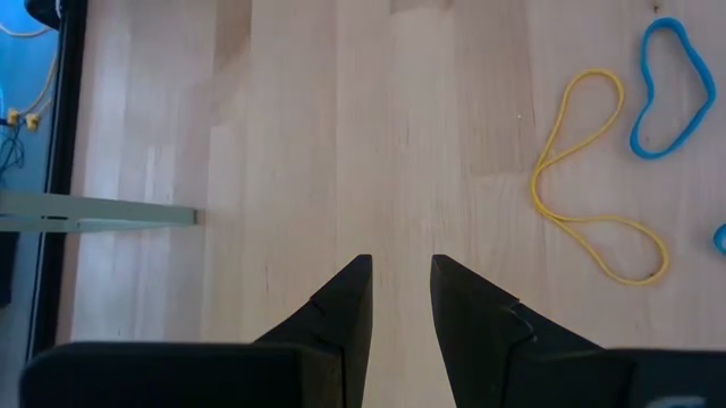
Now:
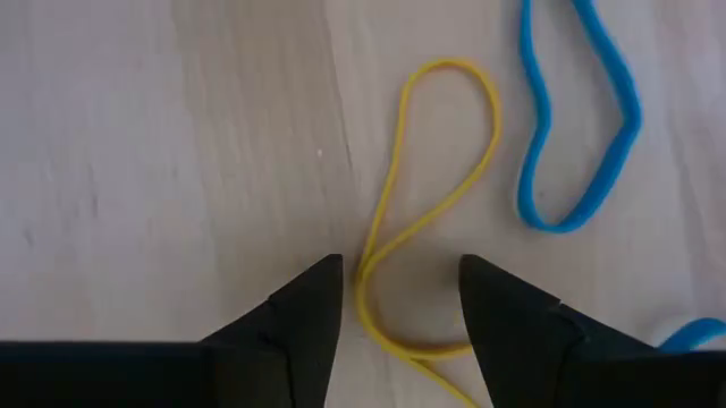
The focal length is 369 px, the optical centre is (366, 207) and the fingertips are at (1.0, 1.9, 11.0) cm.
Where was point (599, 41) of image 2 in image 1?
[692, 56]
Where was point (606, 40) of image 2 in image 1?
[696, 55]
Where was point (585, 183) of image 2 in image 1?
[680, 131]
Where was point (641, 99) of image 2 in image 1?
[715, 84]
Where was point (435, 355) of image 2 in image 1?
[571, 219]
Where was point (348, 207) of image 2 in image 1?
[531, 141]
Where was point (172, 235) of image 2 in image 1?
[440, 153]
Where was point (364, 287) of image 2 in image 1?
[535, 178]
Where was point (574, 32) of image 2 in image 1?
[676, 51]
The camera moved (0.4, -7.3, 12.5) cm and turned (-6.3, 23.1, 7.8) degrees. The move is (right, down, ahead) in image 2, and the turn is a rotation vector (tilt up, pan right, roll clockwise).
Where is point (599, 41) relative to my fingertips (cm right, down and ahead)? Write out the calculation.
Same point in image 1: (692, 56)
Lens distortion: small
With the camera's turn undone = (692, 56) rotated by (6.3, -23.1, -7.8) degrees = (478, 17)
Shift in x = 478 - 599 = -121 px
Pixels from centre = 478 - 366 = 112 px
Depth = (focal length * move right - pixels from centre * move ahead) / shift = (369 * 0.4 - 112 * 12.5) / (-121) = (147.6 - 1400) / (-121) = -1252.4 / (-121) = 10.4 cm
Right of the camera = (x - centre x) * depth / focal length = (599 - 366) * 10.4 / 369 = 6.6 cm
Down from the camera = (y - centre y) * depth / focal length = (41 - 207) * 10.4 / 369 = -4.7 cm
Offset = (right, down, depth) - fingertips = (6.6, -4.7, 10.4) - (1.0, 1.9, 11.0) = (5.6, -6.6, -0.6) cm
Between the fingers? no
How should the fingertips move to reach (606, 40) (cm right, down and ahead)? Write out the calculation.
Same point in image 1: (696, 55)
Lens distortion: small
With the camera's turn undone = (696, 55) rotated by (6.3, -23.1, -7.8) degrees = (480, 16)
Shift in x = 480 - 606 = -126 px
Pixels from centre = 480 - 366 = 114 px
Depth = (focal length * move right - pixels from centre * move ahead) / shift = (369 * 0.4 - 114 * 12.5) / (-126) = (147.6 - 1425) / (-126) = -1277.4 / (-126) = 10.1 cm
Right of the camera ~ 6.7 cm
Down from the camera ~ -4.7 cm
Offset = (right, down, depth) - fingertips = (6.7, -4.7, 10.1) - (1.0, 1.9, 11.0) = (5.7, -6.6, -0.9) cm
Between the fingers? no
